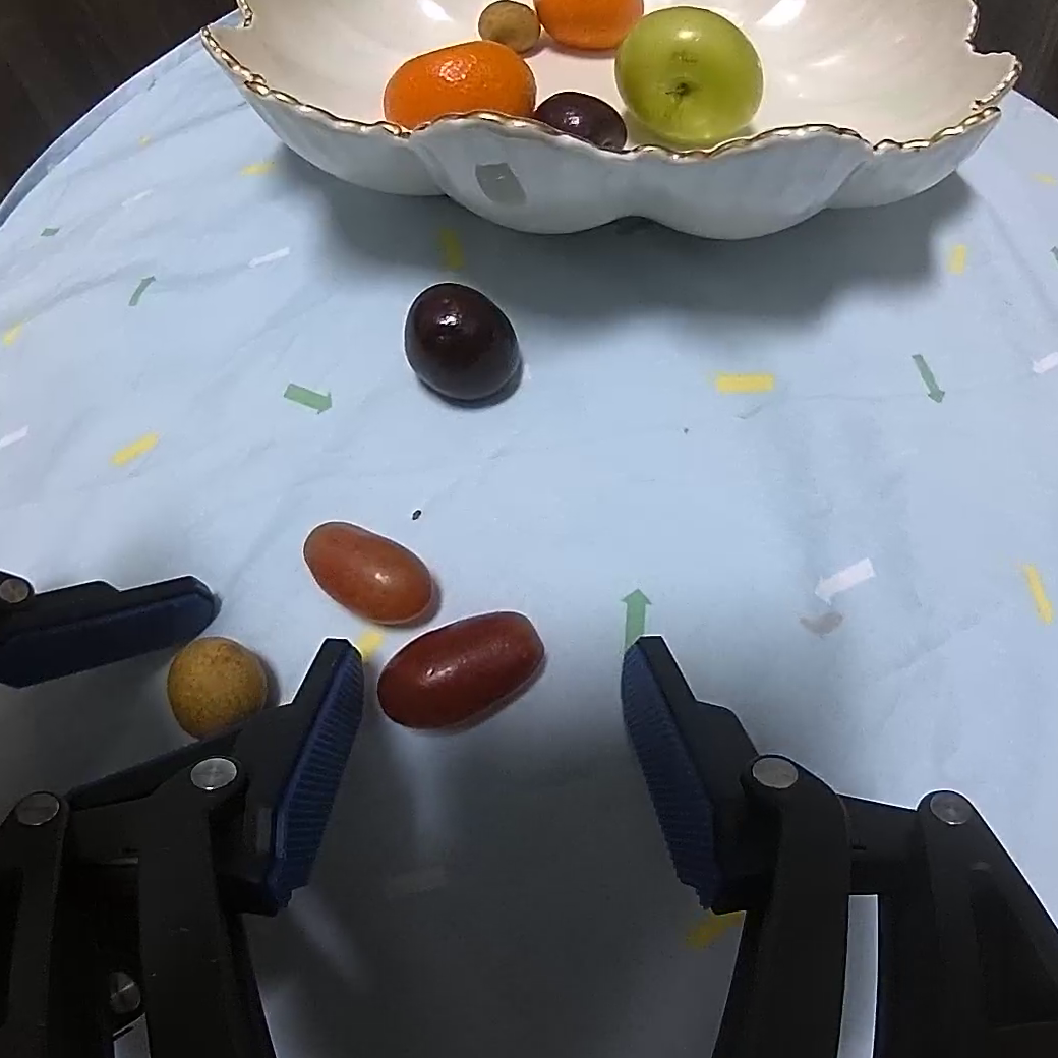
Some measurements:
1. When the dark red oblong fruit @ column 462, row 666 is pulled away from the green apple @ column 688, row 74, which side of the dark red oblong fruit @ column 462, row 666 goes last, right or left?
Right
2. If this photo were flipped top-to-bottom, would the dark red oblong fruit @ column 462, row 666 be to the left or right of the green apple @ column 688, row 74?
Left
